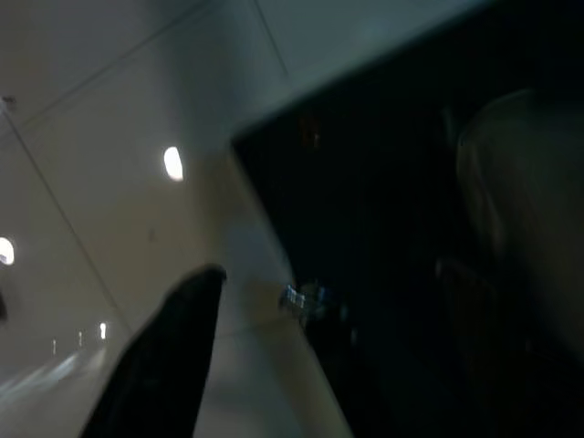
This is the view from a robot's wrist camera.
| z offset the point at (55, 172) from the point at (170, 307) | 74.7 centimetres. |
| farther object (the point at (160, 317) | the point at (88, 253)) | The point at (88, 253). |
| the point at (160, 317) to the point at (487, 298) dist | 7.3 centimetres. |
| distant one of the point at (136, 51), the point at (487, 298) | The point at (136, 51). |
